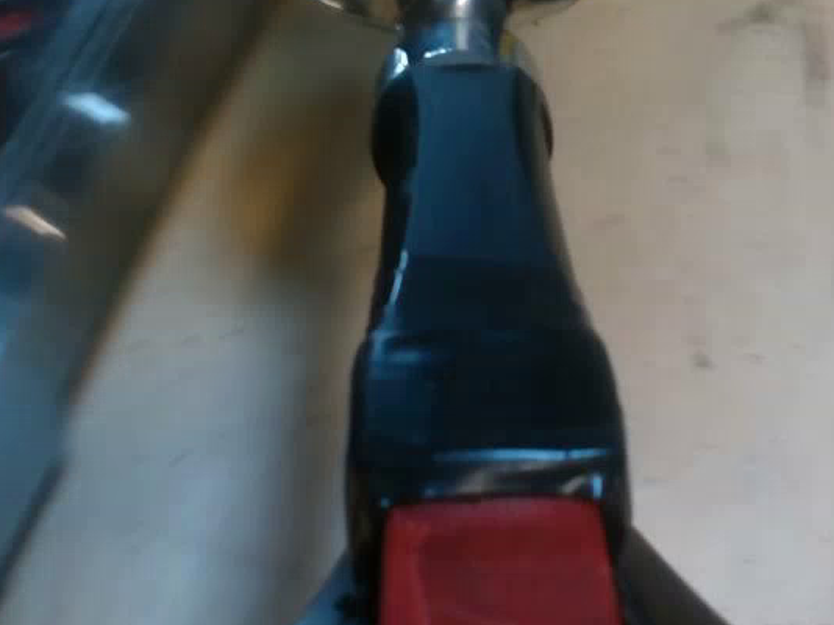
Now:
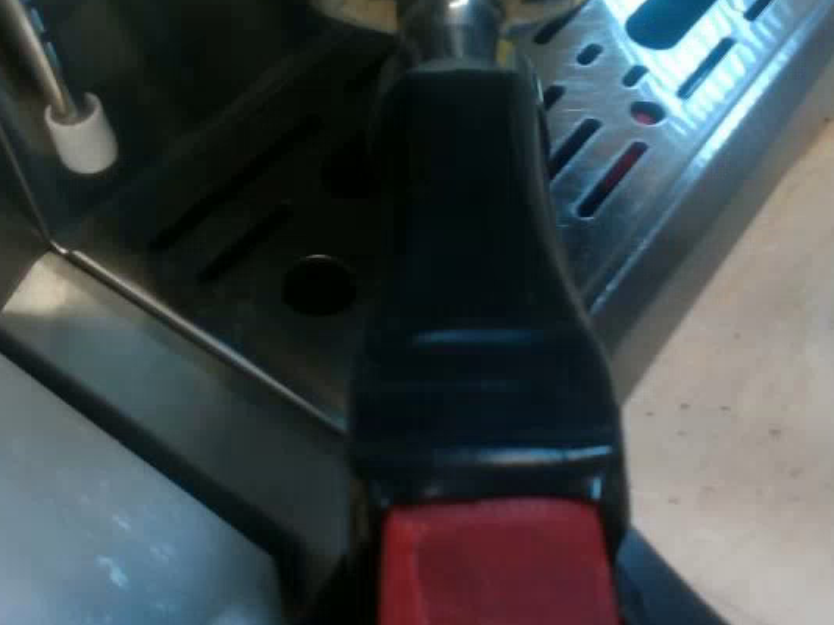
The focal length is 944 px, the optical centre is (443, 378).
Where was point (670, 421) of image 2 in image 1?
[174, 366]
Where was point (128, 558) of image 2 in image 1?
out of view
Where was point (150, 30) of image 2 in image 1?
out of view
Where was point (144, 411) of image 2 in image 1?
out of view
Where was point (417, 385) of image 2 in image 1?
moved
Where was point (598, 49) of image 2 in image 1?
out of view
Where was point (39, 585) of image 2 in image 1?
out of view
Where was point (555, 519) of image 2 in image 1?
moved
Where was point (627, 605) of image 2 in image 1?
on the gripper
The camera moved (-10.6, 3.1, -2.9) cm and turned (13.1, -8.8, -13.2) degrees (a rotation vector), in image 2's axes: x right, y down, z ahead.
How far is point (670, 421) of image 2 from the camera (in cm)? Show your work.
Same point in image 1: (174, 366)
Lens distortion: small
Without the rotation = (174, 366) rotated by (-13.1, 8.8, 13.2) degrees = (307, 536)
Shift in x = 307 - 670 = -363 px
Pixels from centre = 307 - 443 = -136 px
Depth = (focal length * move right - pixels from centre * move ahead) / shift = (944 * (-10.6) - (-136) * (-2.9)) / (-363) = (-10006.4 - 394.4) / (-363) = -10400.8 / (-363) = 28.7 cm
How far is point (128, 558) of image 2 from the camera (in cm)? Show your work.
Same point in image 1: out of view, so can't triangulate
Estimated depth ~ 19.8 cm
